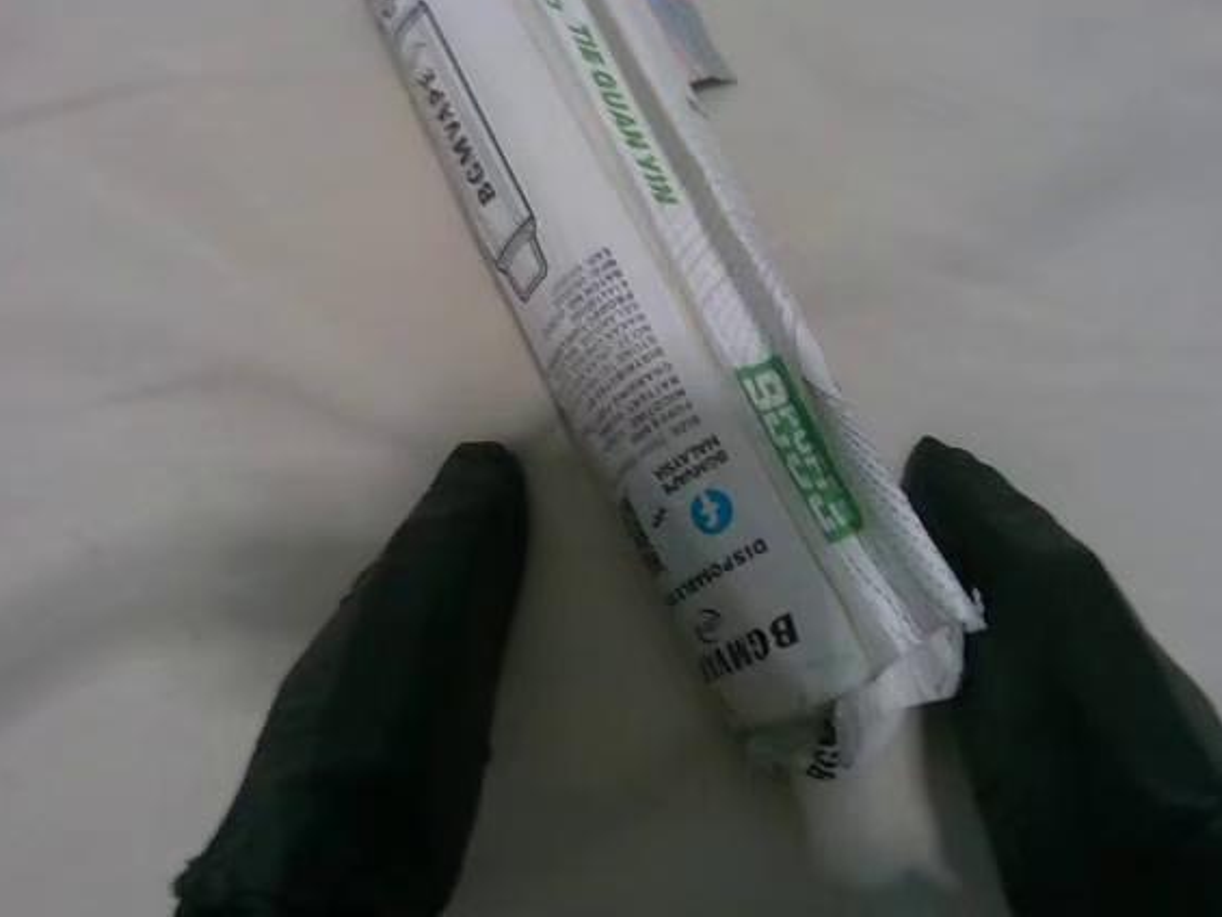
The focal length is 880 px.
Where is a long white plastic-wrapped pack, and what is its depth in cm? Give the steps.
Pixel: (617, 293)
Edges: (536, 362), (757, 242)
Apparent span = √((757 - 536)² + (362 - 242)²) = 251 px
Real span ≈ 2.8 cm
Depth = focal length × real span / apparent span = 880 × 2.8 / 251 = 9.8 cm
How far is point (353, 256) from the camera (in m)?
0.113
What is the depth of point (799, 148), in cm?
12.8
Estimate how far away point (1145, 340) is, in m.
0.116
